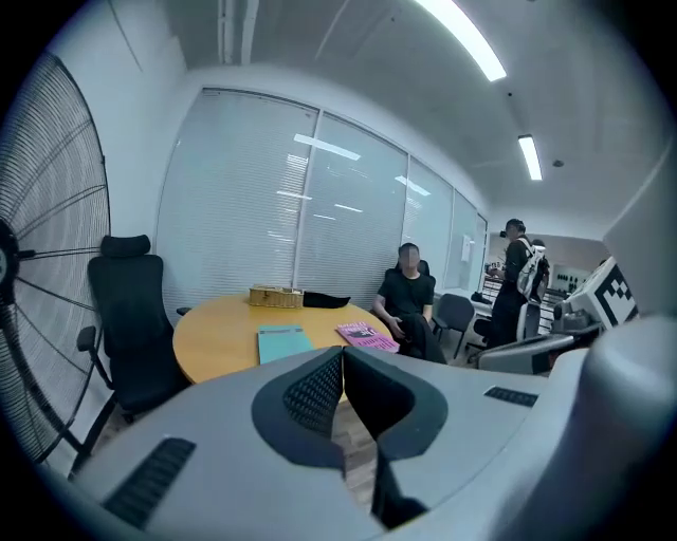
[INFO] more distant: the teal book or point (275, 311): point (275, 311)
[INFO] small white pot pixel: Not in this picture.
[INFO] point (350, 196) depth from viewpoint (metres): 1.30
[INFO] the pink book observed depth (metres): 0.62
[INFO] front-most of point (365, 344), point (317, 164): point (365, 344)
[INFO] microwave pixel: Microwave not visible.
